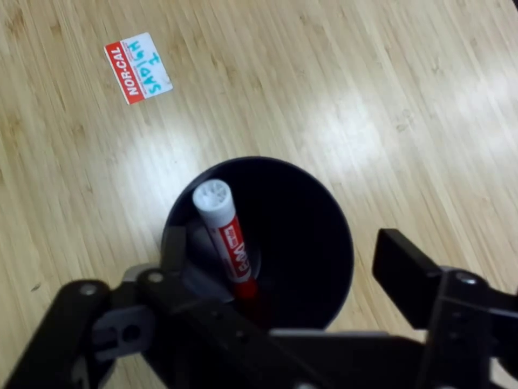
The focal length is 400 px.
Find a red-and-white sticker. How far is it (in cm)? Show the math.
Pixel: (139, 71)
Opposite edges: (126, 39), (151, 96)
Span in the image = √((151 - 126)² + (96 - 39)²) = 62 px
Physical span ≈ 5.0 cm
Depth = focal length · physical span / span in the image = 400 · 5.0 / 62 = 32.3 cm
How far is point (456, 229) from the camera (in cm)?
31.5
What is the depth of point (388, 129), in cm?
32.3
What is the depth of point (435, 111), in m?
0.33
